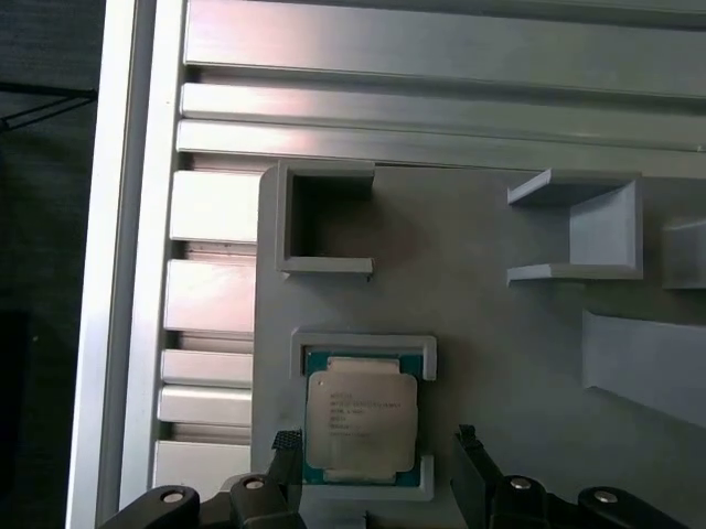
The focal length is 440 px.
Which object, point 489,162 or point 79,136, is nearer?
point 489,162

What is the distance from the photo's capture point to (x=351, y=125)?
198mm

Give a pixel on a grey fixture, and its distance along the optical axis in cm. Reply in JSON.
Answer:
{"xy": [496, 364], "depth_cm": 18.6}

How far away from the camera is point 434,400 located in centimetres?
18.5

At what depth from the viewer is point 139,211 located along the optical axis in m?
0.197

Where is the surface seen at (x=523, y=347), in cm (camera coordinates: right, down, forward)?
(7.4, 3.4, 18.7)

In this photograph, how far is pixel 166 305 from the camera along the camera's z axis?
0.636 feet

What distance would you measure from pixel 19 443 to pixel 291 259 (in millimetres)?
1218

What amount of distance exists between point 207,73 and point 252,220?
0.236 feet

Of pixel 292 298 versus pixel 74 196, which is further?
pixel 74 196

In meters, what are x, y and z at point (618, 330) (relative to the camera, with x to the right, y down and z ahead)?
(0.103, 0.024, 0.167)

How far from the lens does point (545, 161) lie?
19.7 cm

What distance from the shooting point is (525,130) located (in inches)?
7.78

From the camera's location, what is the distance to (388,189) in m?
0.189

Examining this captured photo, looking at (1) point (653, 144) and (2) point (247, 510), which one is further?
(1) point (653, 144)

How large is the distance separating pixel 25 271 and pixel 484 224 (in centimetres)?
118.8

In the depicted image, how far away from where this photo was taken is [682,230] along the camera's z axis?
0.595 feet

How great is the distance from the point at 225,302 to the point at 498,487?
0.132 meters
